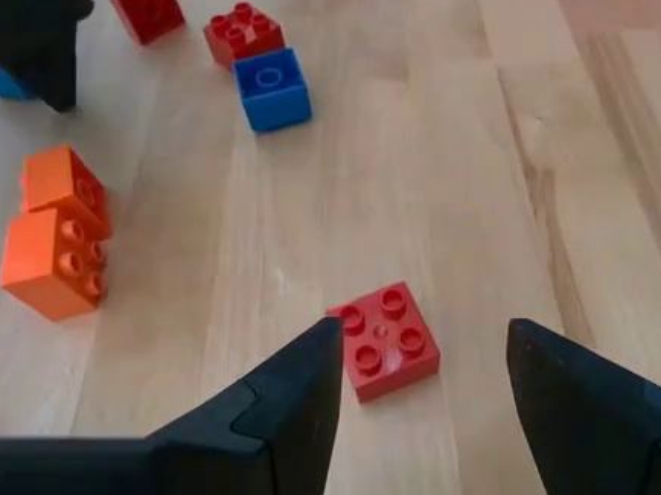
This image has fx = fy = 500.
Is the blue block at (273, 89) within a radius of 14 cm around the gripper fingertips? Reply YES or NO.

NO

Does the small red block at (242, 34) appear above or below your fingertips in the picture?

above

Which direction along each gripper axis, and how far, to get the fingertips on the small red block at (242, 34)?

left 8.4 cm, up 8.0 cm, forward 18.9 cm

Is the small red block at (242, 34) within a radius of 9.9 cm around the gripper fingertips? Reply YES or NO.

NO

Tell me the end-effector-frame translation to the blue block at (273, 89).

left 6.3 cm, up 5.3 cm, forward 15.8 cm

